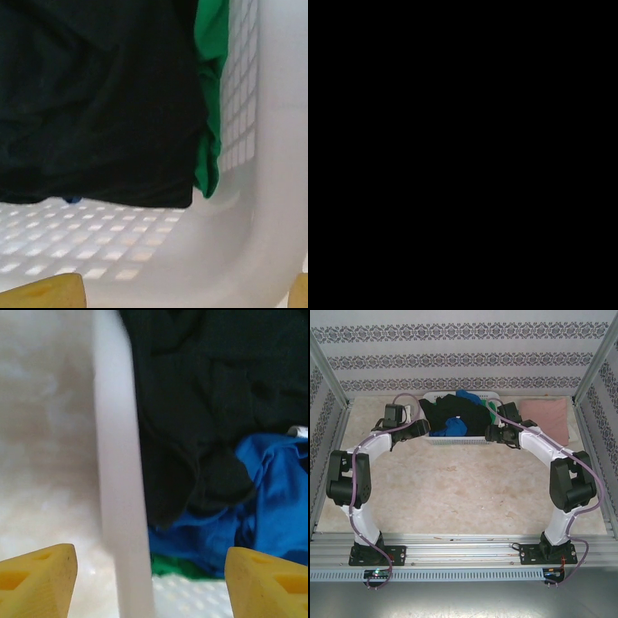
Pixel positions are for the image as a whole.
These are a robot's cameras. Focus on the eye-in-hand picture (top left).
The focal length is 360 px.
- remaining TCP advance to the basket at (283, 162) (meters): 0.014
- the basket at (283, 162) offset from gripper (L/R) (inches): right 1.0
